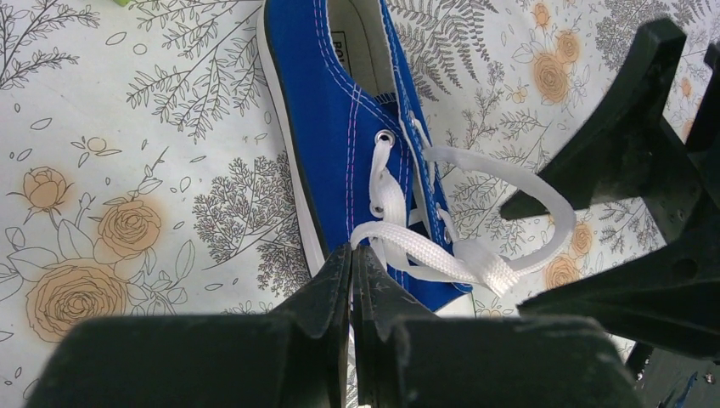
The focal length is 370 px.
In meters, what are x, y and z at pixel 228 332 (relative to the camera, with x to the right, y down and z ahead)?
(-0.012, 0.011, 0.032)

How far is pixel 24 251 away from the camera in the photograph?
0.542 feet

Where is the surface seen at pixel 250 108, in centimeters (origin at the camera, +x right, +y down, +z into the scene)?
(-6.5, -5.8, 21.1)

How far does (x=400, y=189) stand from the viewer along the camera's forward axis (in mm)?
164

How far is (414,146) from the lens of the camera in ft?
0.534

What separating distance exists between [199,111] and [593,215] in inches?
12.77

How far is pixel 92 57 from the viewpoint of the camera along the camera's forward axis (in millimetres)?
182

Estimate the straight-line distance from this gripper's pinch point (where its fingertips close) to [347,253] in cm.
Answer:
2.0

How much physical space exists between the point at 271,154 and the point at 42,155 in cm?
10.8

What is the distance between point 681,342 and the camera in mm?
158

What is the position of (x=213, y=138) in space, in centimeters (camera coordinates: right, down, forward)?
(-8.2, -3.8, 20.2)

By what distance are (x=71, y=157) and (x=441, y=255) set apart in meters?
0.180

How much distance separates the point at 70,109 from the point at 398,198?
0.166m

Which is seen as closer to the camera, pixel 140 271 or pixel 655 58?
pixel 655 58

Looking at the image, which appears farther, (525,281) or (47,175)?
(525,281)

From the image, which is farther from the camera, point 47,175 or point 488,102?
point 488,102

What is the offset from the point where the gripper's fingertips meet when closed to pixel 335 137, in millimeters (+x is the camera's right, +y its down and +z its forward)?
(-10, -52, 26)

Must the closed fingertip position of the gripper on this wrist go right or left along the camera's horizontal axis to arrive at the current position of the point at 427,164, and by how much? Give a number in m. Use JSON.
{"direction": "right", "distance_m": 0.034}

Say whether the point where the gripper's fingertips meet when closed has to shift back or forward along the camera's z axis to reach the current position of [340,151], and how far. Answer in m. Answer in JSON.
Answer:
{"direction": "forward", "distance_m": 0.027}

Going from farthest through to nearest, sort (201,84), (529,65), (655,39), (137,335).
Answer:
(529,65)
(201,84)
(655,39)
(137,335)

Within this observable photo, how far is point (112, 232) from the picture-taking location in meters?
0.179

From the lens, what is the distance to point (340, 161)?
177mm

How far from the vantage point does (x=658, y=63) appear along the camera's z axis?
154 mm

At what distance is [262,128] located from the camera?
8.39 inches

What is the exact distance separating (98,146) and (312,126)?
0.107 metres

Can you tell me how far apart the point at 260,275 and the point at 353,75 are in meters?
0.129

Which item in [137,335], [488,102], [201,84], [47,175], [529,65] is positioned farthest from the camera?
[529,65]
